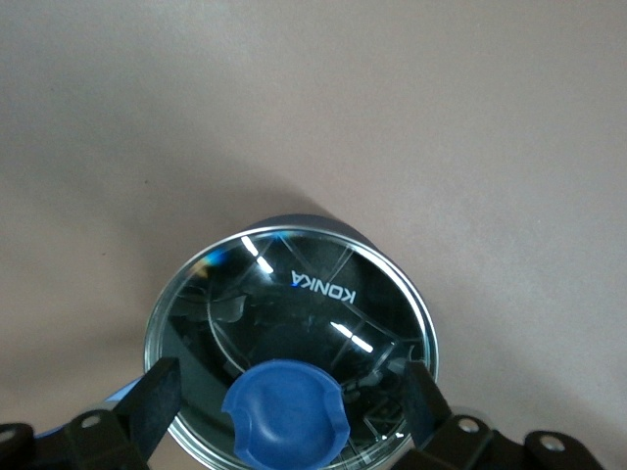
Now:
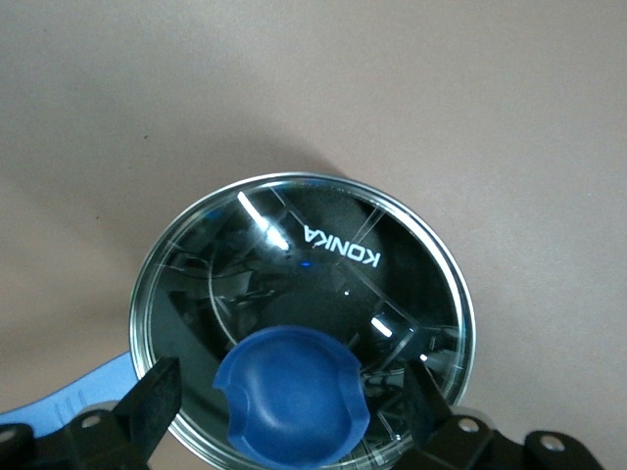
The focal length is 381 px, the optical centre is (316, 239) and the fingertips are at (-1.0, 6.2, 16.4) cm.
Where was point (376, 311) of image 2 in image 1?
[357, 332]
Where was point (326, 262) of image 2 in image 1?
[311, 301]
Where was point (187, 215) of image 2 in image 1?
[189, 266]
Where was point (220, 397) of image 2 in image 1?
[226, 417]
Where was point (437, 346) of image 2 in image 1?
[415, 355]
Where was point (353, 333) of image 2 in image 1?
[337, 352]
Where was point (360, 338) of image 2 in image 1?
[343, 356]
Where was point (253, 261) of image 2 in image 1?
[249, 299]
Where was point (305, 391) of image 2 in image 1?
[297, 410]
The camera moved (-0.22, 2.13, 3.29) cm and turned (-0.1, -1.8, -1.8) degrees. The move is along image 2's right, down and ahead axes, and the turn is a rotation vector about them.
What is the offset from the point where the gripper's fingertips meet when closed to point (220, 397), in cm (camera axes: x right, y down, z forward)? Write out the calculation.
Same point in image 1: (226, 417)
Lens distortion: small, but the parallax is too slight for a reliable depth
Depth by eye ≈ 21.5 cm
Right of the camera = (x − centre x) × depth ÷ focal length = (220 − 316) × 21.5 ÷ 381 = -5.4 cm
Down from the camera = (y − centre y) × depth ÷ focal length = (397 − 239) × 21.5 ÷ 381 = 8.9 cm
Offset = (right, down, depth) − fingertips = (-5.4, 8.9, 21.5) − (-1.0, 6.2, 16.4) = (-4.4, 2.7, 5.1) cm
Is that point where the fingertips would close? no
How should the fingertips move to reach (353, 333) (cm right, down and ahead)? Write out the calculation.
Same point in image 1: (337, 352)
Lens distortion: small
With the camera's turn undone = (337, 352) rotated by (0.1, 1.8, 1.8) degrees = (345, 352)
Disparity in y = 352 − 333 = 19 px
Pixels from centre = 352 − 239 = 113 px
Depth = (focal length × move down − pixels from centre × move ahead) ÷ disparity = (381 × 2.13 − 113 × 3.29) ÷ 19 = (811.53 − 371.77) ÷ 19 = 439.76 ÷ 19 = 23.1 cm
Right of the camera = (x − centre x) × depth ÷ focal length = (353 − 316) × 23.1 ÷ 381 = 2.2 cm
Down from the camera = (y − centre y) × depth ÷ focal length = (333 − 239) × 23.1 ÷ 381 = 5.7 cm
Offset = (right, down, depth) − fingertips = (2.2, 5.7, 23.1) − (-1.0, 6.2, 16.4) = (3.2, -0.5, 6.7) cm
Is that point where the fingertips would close? no
